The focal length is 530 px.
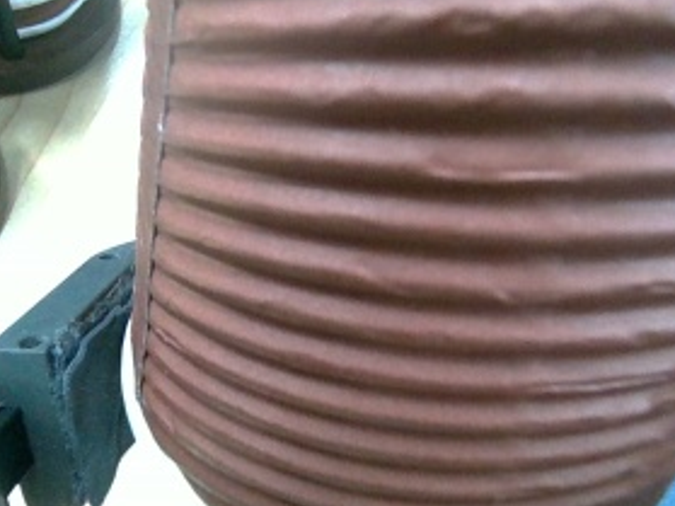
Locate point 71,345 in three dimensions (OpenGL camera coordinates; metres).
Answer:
(-0.036, -0.013, -0.071)

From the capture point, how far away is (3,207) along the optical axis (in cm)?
17.9

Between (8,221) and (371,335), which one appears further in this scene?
(8,221)

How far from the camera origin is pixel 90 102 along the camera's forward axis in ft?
0.68

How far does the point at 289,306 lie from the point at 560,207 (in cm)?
2.4

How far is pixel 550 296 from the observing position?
4.3 cm

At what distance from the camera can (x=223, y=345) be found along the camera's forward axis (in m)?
0.05

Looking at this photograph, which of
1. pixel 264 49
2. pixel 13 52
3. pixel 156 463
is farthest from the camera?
pixel 13 52

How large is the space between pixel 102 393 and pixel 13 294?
0.373 ft

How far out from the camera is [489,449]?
49 millimetres

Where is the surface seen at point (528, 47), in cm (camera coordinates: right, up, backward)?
(1.4, 1.5, -3.7)

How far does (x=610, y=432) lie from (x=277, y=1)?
0.05 meters

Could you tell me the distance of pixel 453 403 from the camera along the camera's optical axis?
4.7 centimetres

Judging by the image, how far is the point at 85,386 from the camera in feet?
0.24

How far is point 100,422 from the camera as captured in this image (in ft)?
0.26

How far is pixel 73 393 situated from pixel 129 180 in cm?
14.1

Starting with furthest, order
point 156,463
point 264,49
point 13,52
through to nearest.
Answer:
point 13,52 > point 156,463 > point 264,49

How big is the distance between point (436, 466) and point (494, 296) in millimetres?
19

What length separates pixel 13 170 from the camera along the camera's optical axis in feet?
0.61

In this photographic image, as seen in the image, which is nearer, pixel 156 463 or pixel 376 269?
pixel 376 269

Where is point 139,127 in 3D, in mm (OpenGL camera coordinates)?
(-79, 50, -207)

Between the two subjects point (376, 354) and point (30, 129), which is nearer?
point (376, 354)

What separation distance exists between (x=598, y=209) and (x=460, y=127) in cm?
1.3
